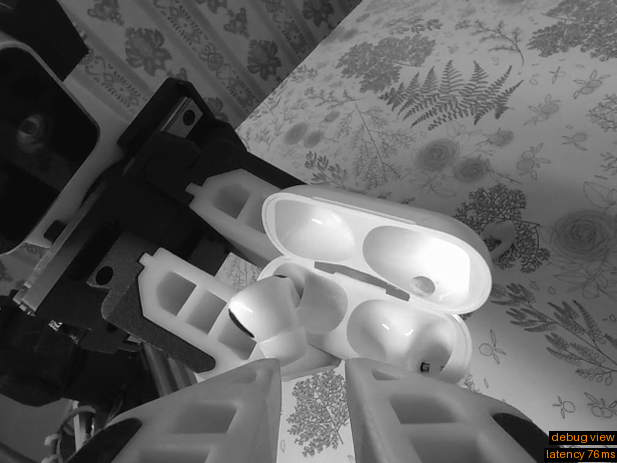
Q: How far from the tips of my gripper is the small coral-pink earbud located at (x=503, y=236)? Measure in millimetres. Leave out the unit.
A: 233
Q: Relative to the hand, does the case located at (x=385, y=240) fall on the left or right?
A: right
